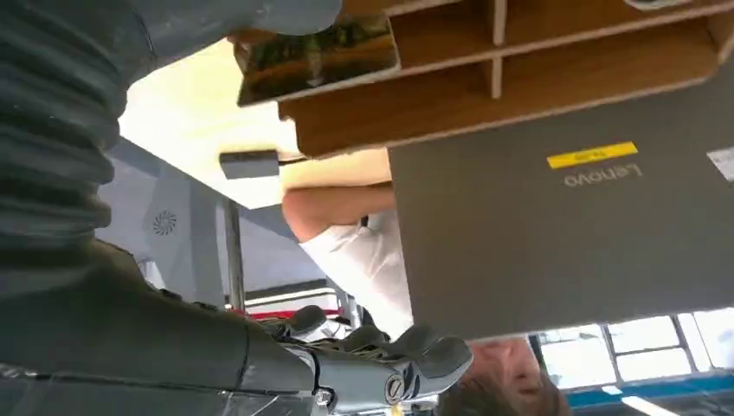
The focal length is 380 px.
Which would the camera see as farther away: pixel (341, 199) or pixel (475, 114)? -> Pixel (341, 199) is deeper.
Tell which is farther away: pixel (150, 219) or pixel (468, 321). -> Pixel (150, 219), by depth.
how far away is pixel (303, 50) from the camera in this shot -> Looks like 13.5 cm.
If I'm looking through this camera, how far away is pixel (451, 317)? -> Approximately 28.2 cm.
